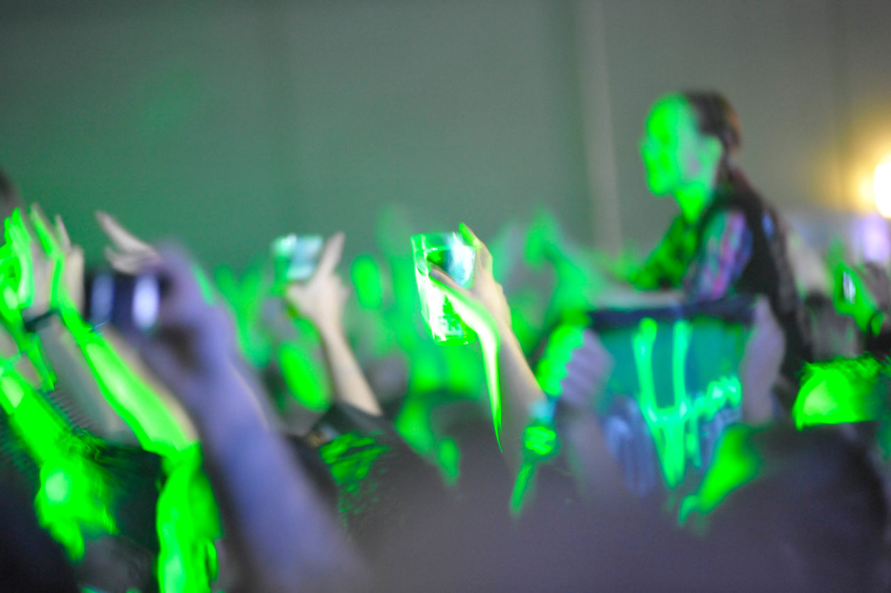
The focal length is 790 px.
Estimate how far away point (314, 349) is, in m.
1.777
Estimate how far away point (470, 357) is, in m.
1.782
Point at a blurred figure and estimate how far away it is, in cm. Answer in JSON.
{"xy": [718, 220], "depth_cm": 180.6}
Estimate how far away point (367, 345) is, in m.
1.779
